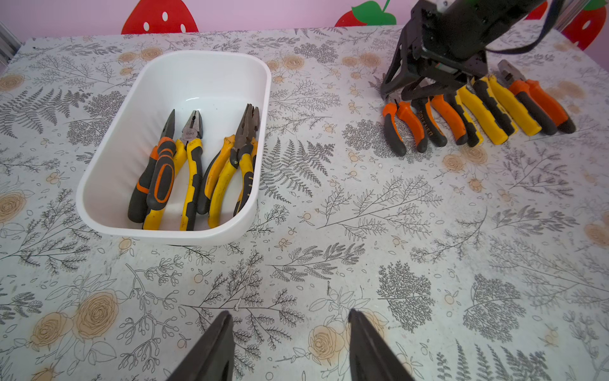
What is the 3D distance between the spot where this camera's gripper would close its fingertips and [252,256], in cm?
14.4

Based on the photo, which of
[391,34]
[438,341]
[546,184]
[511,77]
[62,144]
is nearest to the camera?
[438,341]

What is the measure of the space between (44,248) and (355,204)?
35.0 cm

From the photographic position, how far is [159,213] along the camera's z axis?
23.5 cm

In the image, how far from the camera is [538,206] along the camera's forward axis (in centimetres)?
25.8

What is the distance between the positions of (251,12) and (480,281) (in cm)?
54.3

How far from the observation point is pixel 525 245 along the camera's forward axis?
23.7 cm

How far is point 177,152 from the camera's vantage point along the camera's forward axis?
0.882 ft

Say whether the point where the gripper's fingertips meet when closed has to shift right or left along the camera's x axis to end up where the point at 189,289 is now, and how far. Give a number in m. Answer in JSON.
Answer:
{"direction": "left", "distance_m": 0.109}

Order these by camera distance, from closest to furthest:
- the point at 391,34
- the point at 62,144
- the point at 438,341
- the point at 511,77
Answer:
the point at 438,341 → the point at 62,144 → the point at 511,77 → the point at 391,34

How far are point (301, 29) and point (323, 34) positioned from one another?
0.155 feet

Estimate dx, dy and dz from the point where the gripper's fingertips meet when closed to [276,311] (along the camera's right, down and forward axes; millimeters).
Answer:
(-20, 53, 112)

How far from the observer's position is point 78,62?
380 millimetres

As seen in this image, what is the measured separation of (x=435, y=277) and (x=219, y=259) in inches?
9.02

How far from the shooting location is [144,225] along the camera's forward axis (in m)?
0.228

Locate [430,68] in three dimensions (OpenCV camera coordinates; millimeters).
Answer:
(150, -136, 240)

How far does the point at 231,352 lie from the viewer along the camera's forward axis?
92mm

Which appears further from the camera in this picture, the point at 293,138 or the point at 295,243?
the point at 293,138

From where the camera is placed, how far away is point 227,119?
316mm

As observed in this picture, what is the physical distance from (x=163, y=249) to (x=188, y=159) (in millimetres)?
104

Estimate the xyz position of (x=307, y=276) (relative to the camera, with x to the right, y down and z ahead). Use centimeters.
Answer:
(1.1, 7.7, 22.2)

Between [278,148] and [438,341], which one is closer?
[438,341]

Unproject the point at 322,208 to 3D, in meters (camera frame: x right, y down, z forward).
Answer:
(0.030, 0.013, 0.256)

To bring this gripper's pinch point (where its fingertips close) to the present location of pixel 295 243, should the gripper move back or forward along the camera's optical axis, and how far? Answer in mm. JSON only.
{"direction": "forward", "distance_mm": 142}

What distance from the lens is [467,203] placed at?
0.260 metres

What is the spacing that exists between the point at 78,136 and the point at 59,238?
147 mm

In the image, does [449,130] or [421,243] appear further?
[449,130]
